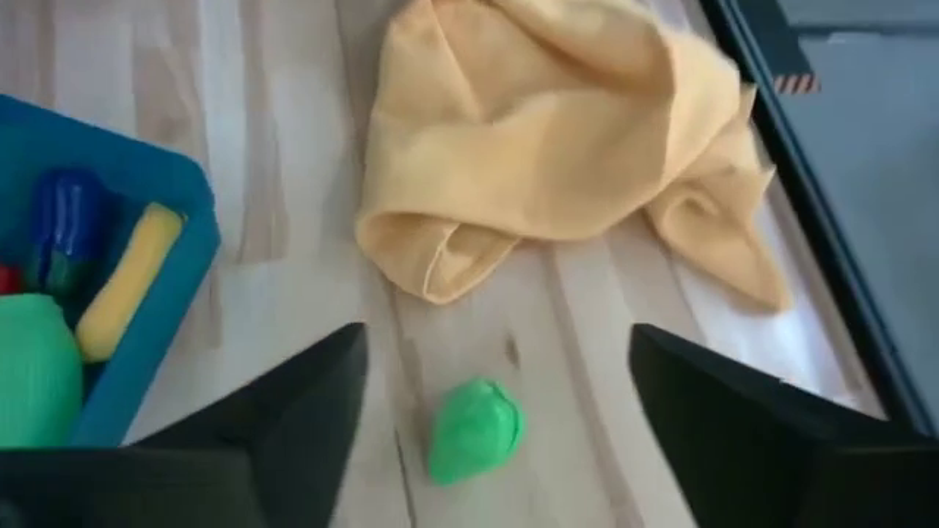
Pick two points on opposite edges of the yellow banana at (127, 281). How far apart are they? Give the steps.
Physical size ≈ 8.8 cm
Edge pixels: (84, 358), (169, 209)
Apparent size = √((169 − 84)² + (358 − 209)²) = 172 px
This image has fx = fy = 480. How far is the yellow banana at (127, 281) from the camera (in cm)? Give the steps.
Distance = focal length × physical size ÷ apparent size = 480 × 8.8 ÷ 172 = 24.6 cm
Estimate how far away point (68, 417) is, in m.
0.218
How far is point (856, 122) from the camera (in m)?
1.797
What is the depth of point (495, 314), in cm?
31.9
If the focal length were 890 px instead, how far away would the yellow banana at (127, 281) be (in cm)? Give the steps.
Distance = focal length × physical size ÷ apparent size = 890 × 8.8 ÷ 172 = 45.5 cm
